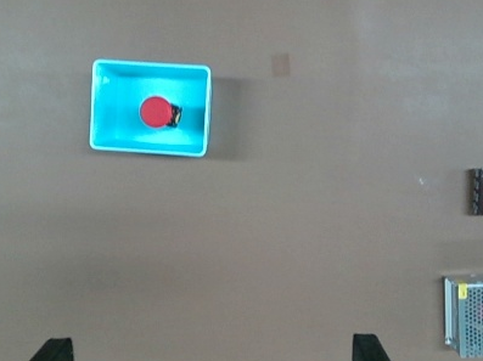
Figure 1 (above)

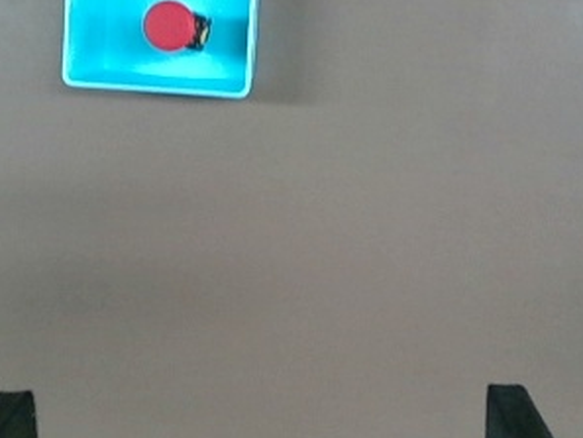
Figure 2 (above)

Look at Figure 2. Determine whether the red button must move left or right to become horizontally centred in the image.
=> right
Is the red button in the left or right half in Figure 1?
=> left
